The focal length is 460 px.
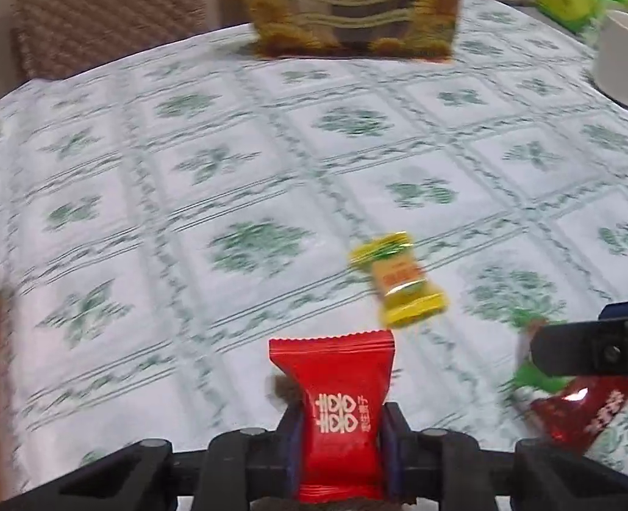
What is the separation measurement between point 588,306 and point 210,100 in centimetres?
30.4

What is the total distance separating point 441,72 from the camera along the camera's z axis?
375 millimetres

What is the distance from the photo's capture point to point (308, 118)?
0.319 metres

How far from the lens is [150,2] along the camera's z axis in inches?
33.55

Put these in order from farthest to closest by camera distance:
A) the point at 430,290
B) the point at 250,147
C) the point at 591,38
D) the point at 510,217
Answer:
the point at 591,38
the point at 250,147
the point at 510,217
the point at 430,290

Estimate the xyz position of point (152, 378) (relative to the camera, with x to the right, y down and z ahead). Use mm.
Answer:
(-72, 52, 187)

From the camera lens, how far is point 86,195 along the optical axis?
274 millimetres

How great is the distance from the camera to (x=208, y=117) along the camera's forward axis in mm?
326

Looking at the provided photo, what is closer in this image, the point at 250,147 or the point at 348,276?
the point at 348,276

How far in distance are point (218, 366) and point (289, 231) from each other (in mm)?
85

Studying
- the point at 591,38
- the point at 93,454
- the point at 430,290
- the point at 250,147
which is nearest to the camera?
the point at 93,454

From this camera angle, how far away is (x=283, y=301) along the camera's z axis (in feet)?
0.697

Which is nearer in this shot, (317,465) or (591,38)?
(317,465)

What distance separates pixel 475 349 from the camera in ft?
0.630

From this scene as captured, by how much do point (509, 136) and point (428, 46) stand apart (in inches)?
5.42

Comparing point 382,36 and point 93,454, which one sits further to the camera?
point 382,36

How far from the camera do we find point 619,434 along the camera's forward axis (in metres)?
0.158

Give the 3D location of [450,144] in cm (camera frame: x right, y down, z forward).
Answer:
(9.3, -7.8, 29.7)

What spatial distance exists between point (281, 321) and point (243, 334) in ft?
0.060

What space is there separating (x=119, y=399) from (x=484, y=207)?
0.220 meters

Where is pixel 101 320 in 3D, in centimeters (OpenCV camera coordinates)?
(-10.6, 3.0, 20.8)

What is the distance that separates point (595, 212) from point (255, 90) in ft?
0.887

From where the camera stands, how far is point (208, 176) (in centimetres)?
27.9
